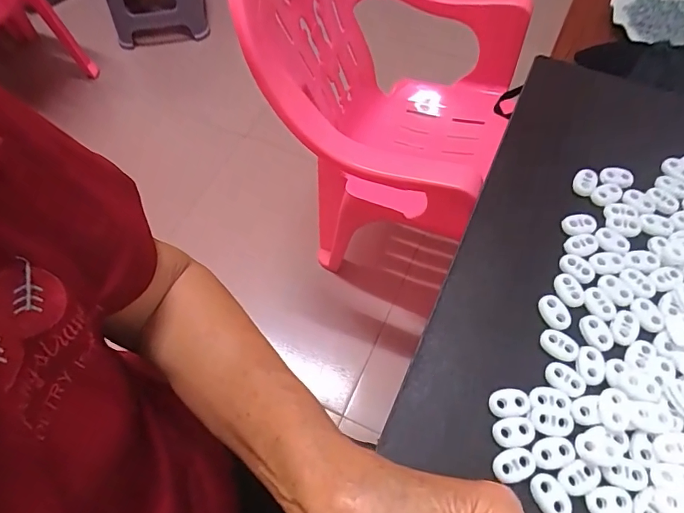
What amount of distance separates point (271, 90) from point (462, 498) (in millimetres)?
616

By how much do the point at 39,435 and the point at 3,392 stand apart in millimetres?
28

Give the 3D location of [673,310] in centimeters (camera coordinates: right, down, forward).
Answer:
(20.2, 3.3, 28.2)

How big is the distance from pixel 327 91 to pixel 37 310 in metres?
0.770

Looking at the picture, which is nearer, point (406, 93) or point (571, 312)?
point (571, 312)

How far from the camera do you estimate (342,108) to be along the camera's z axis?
98.1cm

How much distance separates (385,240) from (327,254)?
0.497 feet

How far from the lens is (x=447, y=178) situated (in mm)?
655

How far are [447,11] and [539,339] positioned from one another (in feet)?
3.138

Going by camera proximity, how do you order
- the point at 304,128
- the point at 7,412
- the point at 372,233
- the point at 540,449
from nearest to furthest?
the point at 7,412 → the point at 540,449 → the point at 304,128 → the point at 372,233

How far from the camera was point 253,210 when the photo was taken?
2.072m

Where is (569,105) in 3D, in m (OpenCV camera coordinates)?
(0.236, -0.157, 0.478)

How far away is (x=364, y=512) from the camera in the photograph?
0.177 metres

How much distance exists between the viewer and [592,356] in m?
0.272

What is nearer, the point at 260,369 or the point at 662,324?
the point at 260,369

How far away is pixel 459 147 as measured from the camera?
1026 mm

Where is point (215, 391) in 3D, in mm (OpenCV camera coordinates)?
(-70, 75, 256)

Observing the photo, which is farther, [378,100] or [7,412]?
[378,100]

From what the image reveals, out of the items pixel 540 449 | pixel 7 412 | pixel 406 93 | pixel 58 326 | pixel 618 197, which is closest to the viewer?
pixel 7 412

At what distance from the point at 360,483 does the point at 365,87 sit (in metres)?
0.931

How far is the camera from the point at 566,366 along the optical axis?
26.9 centimetres

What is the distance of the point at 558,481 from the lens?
24.0cm

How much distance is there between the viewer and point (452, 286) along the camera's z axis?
11.89 inches
